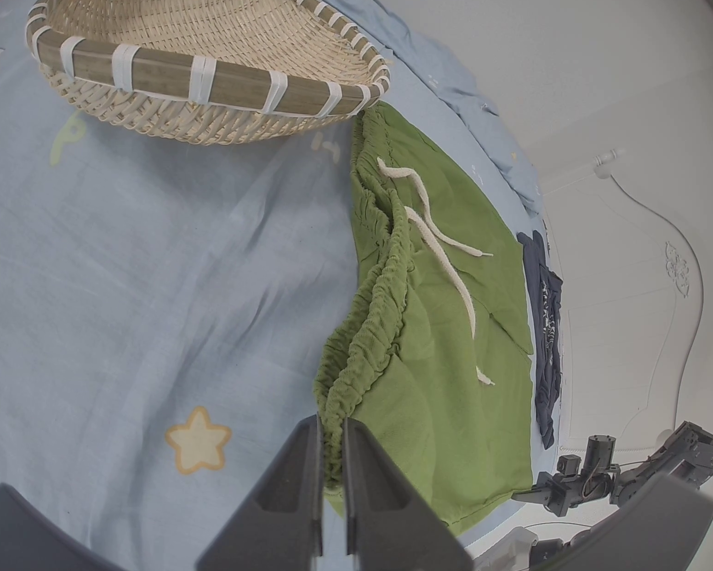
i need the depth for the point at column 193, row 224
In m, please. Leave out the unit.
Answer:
0.118
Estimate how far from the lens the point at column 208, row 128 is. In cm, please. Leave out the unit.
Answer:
8.6
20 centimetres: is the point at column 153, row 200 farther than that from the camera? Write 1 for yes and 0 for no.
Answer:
0
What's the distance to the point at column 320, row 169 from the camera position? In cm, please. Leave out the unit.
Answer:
19.0
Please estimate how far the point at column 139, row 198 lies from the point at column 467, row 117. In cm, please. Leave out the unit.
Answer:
75.1
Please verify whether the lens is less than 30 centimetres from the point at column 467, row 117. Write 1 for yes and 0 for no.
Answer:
0
